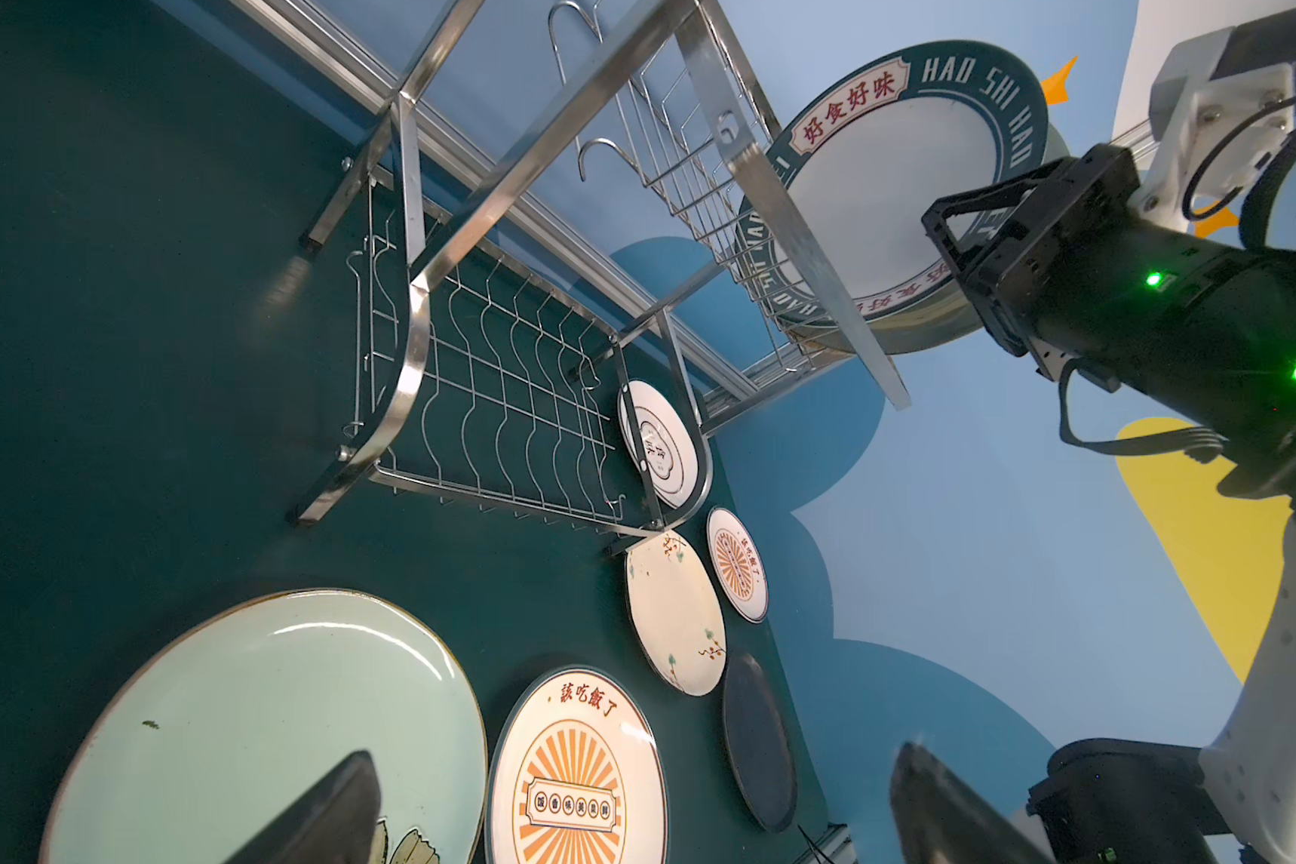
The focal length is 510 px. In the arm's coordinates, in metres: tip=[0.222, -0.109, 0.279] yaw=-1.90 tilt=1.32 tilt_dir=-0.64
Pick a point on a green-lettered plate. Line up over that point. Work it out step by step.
Green-lettered plate: at (886, 181)
Spot straight below the gripper: (177, 852)
Offset right in the image ≈ 0.161 m
Offset up in the image ≈ 0.373 m
Image right, in the arm's axes = (cos(yaw), sin(yaw)) = (cos(-1.90), sin(-1.90)) = (-0.323, -0.946)
Image up, in the arm's axes = (-sin(yaw), cos(yaw)) = (0.946, -0.323)
Move = offset right * image right + offset up * image up = 0.161 * (-0.323, -0.946) + 0.373 * (0.946, -0.323) = (0.301, -0.273) m
Goal = tip + move = (0.222, -0.109) + (0.301, -0.273) = (0.523, -0.382) m
Distance to move = sqrt(0.301^2 + (-0.273)^2) = 0.406 m
Already lined up (within 0.02 m)? 0.406 >= 0.02, so no
